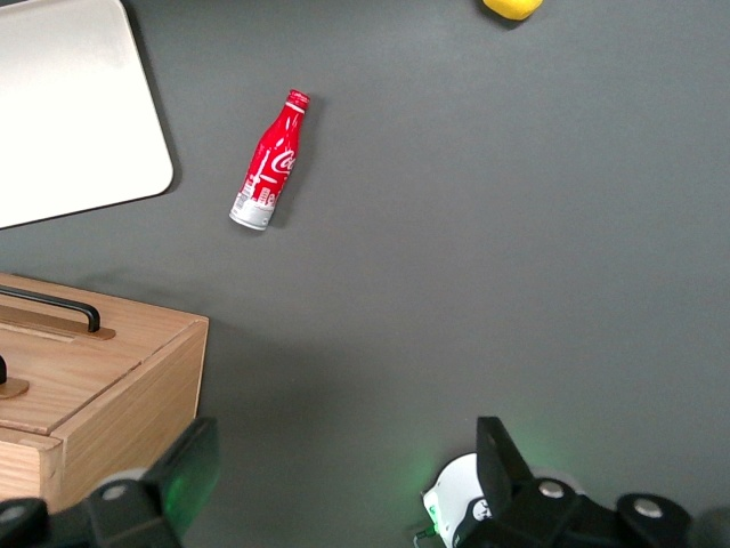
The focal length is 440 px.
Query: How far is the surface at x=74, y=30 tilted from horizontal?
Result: Around 1°
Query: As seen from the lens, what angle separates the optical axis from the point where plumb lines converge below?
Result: Around 13°
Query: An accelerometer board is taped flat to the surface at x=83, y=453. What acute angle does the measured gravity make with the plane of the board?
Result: Around 1°
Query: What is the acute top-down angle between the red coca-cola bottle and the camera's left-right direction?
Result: Around 65°
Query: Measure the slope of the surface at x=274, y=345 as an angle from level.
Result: Around 0°
